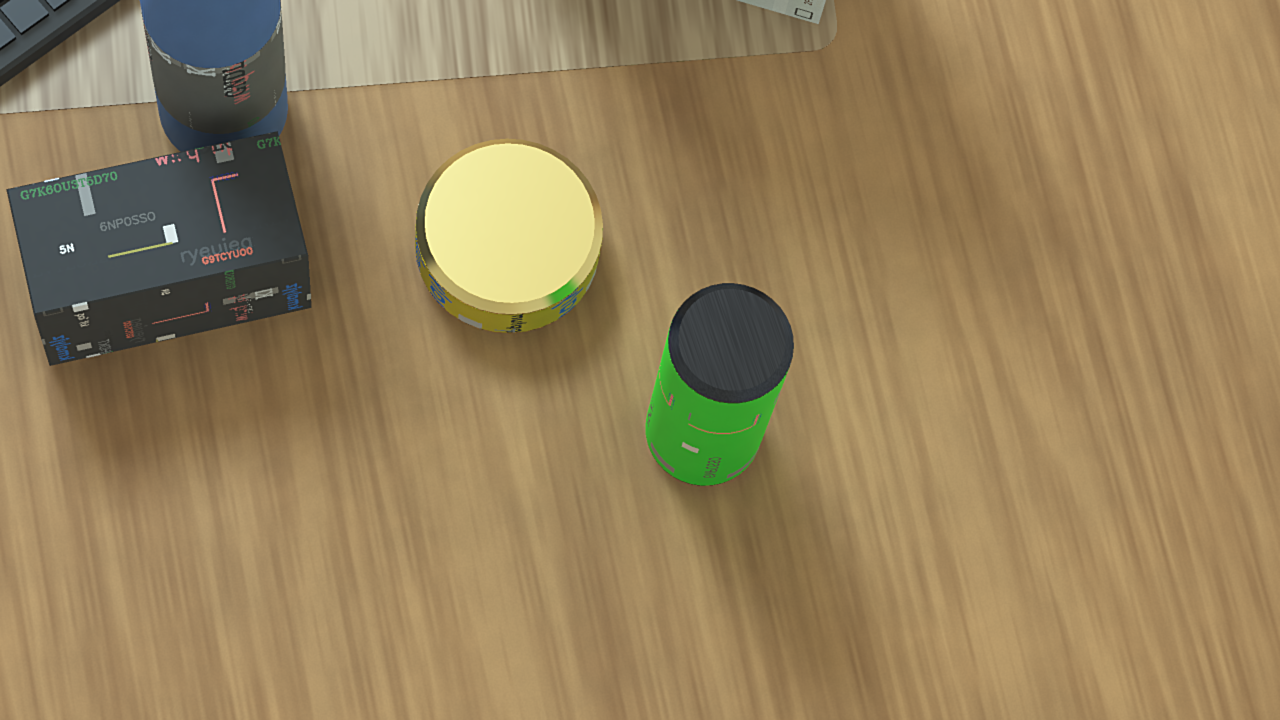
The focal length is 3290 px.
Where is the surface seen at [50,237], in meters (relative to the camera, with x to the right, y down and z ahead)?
(-0.257, -0.053, 1.430)

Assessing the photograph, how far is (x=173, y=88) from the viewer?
57.02 inches

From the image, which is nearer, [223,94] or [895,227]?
[223,94]

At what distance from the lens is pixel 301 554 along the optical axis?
4.817 ft

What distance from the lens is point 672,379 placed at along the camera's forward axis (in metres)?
1.385

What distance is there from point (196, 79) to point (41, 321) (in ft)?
0.410

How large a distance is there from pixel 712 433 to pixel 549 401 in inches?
4.52

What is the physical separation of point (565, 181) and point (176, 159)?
0.177 m

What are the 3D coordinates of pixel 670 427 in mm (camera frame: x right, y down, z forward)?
(13, 29, 1433)

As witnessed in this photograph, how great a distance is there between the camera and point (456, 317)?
1.504 meters

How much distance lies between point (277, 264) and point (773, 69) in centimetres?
27.0

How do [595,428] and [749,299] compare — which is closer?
[749,299]

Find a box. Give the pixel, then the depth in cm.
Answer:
(161,248), 143.3 cm

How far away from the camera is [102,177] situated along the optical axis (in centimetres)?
144.1

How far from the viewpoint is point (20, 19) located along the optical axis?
1.519m

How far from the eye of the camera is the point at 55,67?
5.024ft

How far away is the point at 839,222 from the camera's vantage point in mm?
1537
